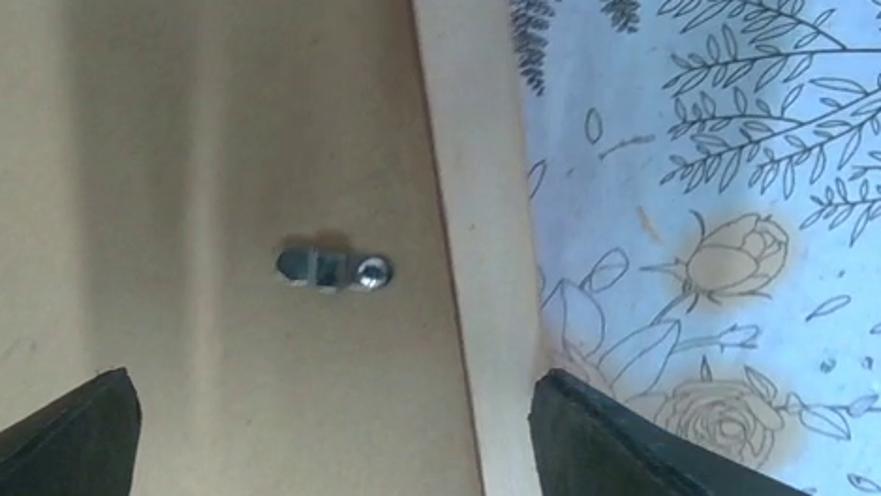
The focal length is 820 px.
- jaw tips to the small metal clip at <320, 269> forward along the tool axis: 0.032 m
- the small metal clip at <320, 269> lateral offset from jaws: Left by 0.003 m
